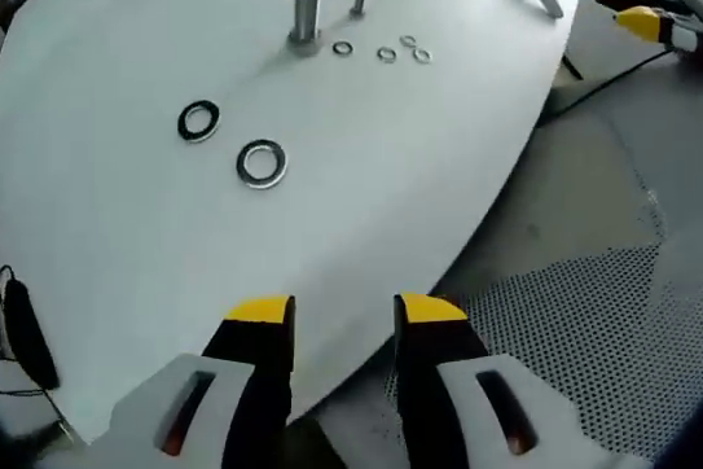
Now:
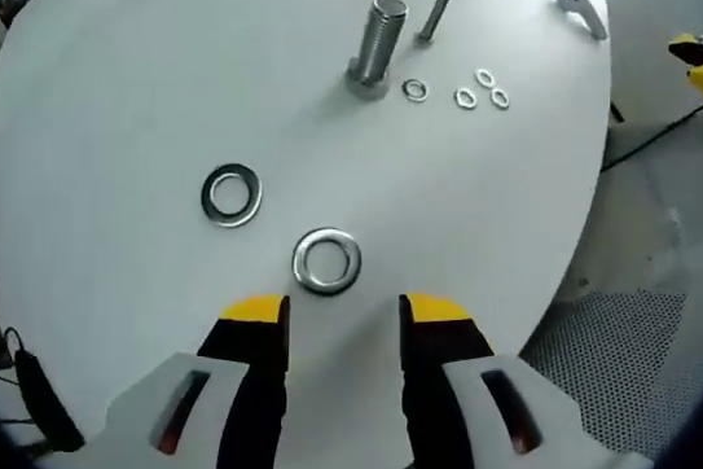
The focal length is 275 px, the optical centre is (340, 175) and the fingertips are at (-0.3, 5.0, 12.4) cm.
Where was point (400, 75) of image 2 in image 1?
[332, 38]
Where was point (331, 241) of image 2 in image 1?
[266, 147]
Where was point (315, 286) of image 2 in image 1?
[252, 181]
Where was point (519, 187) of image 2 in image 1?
[436, 121]
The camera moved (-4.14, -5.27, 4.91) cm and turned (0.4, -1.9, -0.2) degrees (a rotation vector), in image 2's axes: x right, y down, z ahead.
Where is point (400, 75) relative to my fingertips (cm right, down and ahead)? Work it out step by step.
Same point in image 1: (332, 38)
Lens distortion: too large to triangulate
Depth ≈ 18.6 cm
Right of the camera ≈ 4.4 cm
Down from the camera ≈ -7.2 cm
From the fingertips = (right, down, depth) − fingertips = (4.4, -7.2, 18.6) − (-0.3, 5.0, 12.4) = (4.7, -12.2, 6.2) cm
If I closed now, would that point be between the fingertips? no
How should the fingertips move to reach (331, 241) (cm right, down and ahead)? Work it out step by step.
Same point in image 1: (266, 147)
Lens distortion: small
With the camera's turn undone = (266, 147) rotated by (-0.4, 1.9, 0.2) degrees = (276, 149)
Shift in y = 149 − 241 = -92 px
Pixels from centre = 149 − 175 = -26 px
Depth = (focal length × move down − pixels from centre × move ahead) ÷ shift = (275 × (-5.27) − (-26) × 4.91) ÷ (-92) = (-1449.25 − (-127.66)) ÷ (-92) = -1321.59 ÷ (-92) = 14.4 cm
Right of the camera = (x − centre x) × depth ÷ focal length = (331 − 340) × 14.4 ÷ 275 = -0.5 cm
Down from the camera = (y − centre y) × depth ÷ focal length = (241 − 175) × 14.4 ÷ 275 = 3.5 cm
From the fingertips = (right, down, depth) − fingertips = (-0.5, 3.5, 14.4) − (-0.3, 5.0, 12.4) = (-0.2, -1.5, 2.0) cm
If I closed now, would that point be between the fingertips? no
